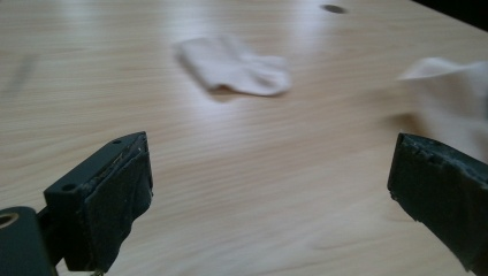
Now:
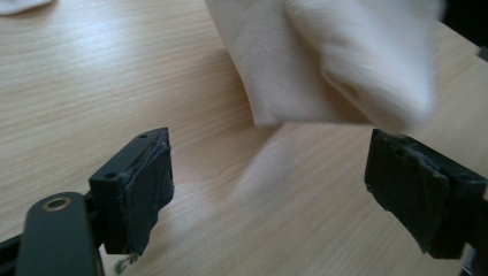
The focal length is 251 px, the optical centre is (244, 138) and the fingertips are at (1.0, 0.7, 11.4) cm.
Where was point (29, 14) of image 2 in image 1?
[281, 96]
